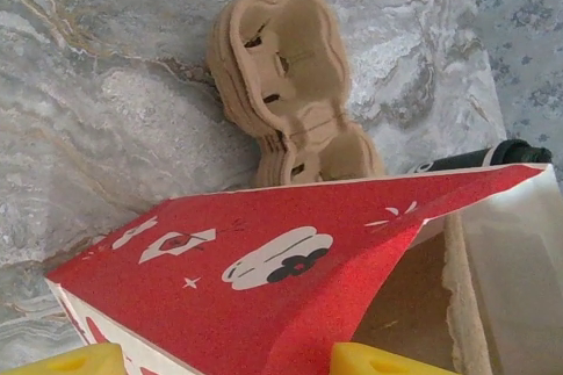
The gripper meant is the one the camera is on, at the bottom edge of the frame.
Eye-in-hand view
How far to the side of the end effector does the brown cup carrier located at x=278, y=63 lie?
About 4.3cm to the right, I think.
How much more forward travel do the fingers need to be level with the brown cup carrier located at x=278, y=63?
The brown cup carrier located at x=278, y=63 is 32.2cm ahead.
